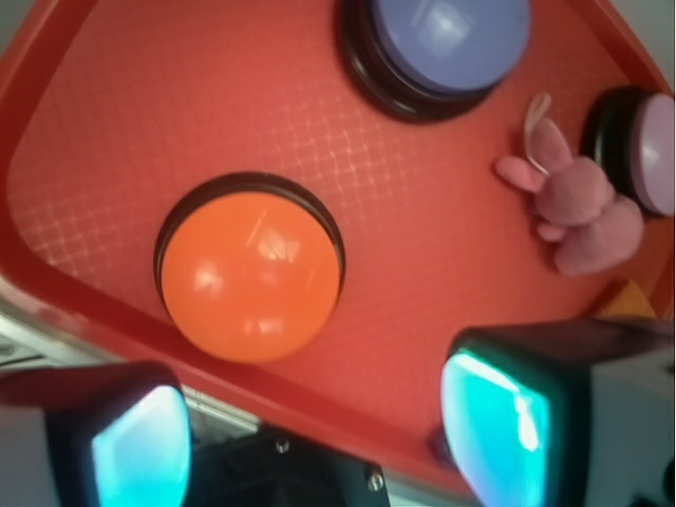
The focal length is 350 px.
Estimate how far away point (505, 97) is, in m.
0.179
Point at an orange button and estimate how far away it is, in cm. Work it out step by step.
Position in the image: (251, 269)
Edge pixels: (161, 278), (338, 278)
Apparent size = 338 − 161 = 177 px
Physical size ≈ 6.8 cm
Distance from the camera = focal length × physical size ÷ apparent size = 350 × 6.8 ÷ 177 = 13.4 cm
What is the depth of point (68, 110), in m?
0.141
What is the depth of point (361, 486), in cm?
18.3
